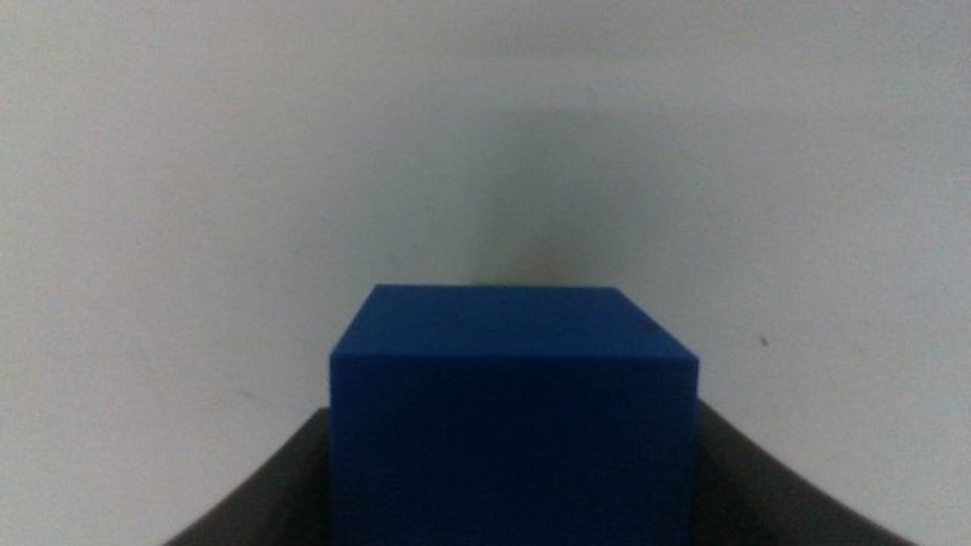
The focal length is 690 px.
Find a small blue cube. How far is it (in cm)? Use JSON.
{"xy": [513, 392], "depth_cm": 10.7}
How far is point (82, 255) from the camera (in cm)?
31.2
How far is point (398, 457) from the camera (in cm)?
10.4
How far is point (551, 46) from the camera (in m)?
0.329
